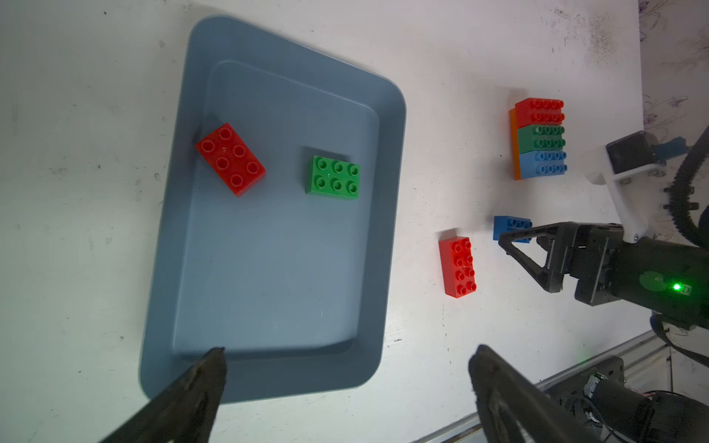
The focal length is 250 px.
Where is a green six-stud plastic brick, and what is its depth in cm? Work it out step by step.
Location: (334, 177)
Opposite edges: (308, 174), (359, 180)
Apparent size = sqrt((359 - 308)^2 + (180 - 174)^2) = 51 px
Actual size: about 5.1 cm
Distance from the camera = focal length * actual size / apparent size = 250 * 5.1 / 51 = 25.0 cm
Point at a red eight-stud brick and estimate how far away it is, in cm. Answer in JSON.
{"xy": [539, 112], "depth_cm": 32.3}
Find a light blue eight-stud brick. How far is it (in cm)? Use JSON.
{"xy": [542, 163], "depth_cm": 32.6}
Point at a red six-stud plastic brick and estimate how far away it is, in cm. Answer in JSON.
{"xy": [230, 158], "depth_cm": 20.3}
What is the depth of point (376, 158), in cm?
27.7
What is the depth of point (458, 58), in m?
0.324
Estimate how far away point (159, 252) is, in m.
0.171
